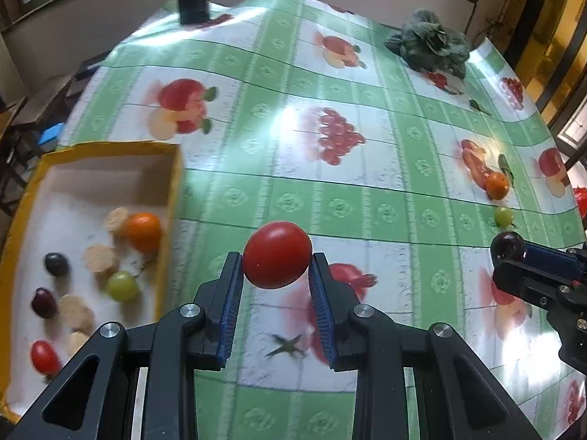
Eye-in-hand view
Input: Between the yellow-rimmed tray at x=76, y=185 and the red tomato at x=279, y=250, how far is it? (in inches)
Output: 10.3 inches.
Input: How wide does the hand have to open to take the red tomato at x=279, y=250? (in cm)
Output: 2.9 centimeters.
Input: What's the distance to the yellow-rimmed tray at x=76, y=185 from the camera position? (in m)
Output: 0.240 meters.
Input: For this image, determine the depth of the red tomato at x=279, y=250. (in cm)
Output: 11.0 centimeters.
